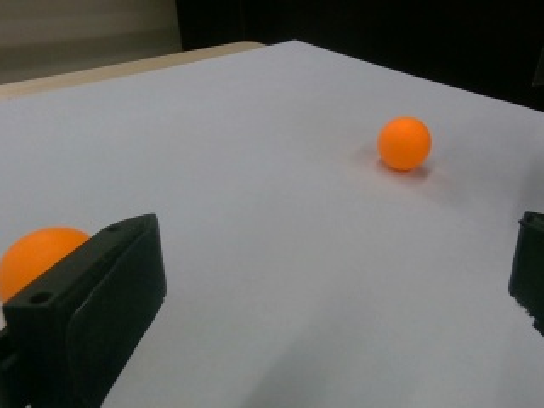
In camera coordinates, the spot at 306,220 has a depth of 23.1 cm.
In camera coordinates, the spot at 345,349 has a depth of 16.1 cm.
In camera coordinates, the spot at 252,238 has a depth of 21.6 cm.
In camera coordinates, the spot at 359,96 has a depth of 41.1 cm.
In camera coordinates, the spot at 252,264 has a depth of 19.9 cm.
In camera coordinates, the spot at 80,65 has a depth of 144.4 cm.
